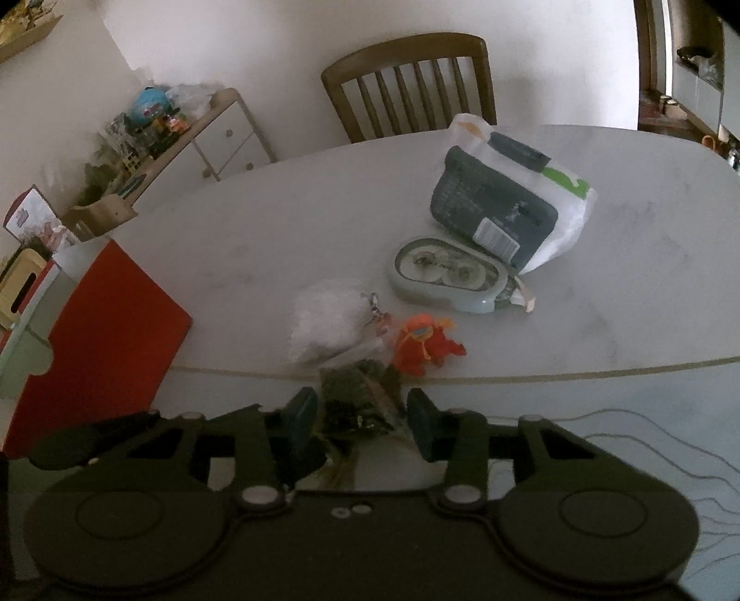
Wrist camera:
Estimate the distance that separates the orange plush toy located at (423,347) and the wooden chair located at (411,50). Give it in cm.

around 86.7 centimeters

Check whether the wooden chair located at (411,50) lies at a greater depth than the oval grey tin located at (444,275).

yes

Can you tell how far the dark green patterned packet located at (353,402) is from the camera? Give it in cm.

around 14.3 centimeters

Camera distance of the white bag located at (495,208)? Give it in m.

around 0.191 meters

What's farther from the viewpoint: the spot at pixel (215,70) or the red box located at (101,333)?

the spot at pixel (215,70)

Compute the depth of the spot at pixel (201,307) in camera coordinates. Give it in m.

around 0.289 meters

